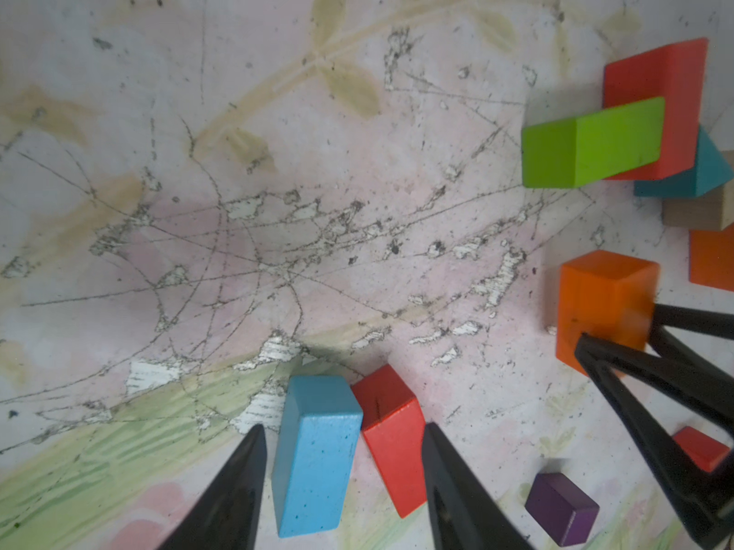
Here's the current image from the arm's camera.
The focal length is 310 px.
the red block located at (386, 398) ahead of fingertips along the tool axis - 4.3 cm
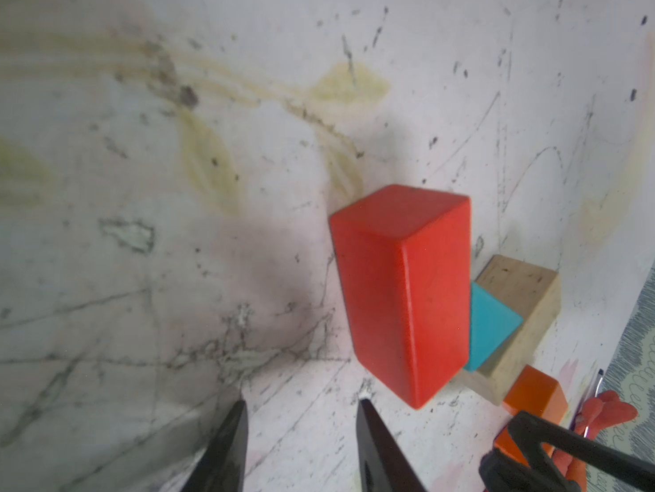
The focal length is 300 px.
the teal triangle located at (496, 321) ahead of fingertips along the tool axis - 2.9 cm
